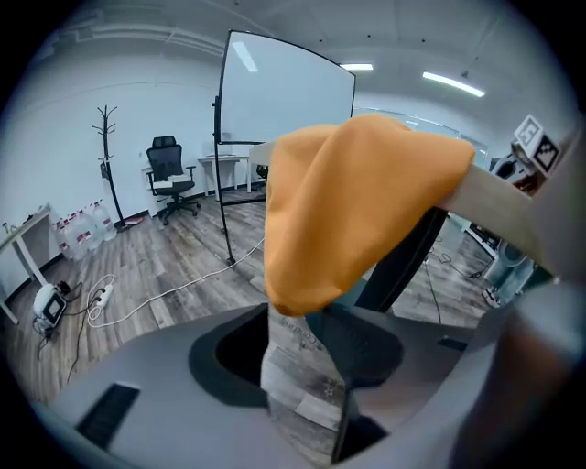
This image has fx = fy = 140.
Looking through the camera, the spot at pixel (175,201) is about 1.7 m away.
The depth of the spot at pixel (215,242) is 1.2 m.
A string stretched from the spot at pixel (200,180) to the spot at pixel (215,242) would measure 1.9 m.
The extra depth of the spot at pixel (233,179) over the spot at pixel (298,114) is 2.0 m.
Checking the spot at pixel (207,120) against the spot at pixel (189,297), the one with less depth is the spot at pixel (189,297).
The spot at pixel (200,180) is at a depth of 2.3 m.
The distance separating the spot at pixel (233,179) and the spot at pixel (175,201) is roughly 1.5 m.
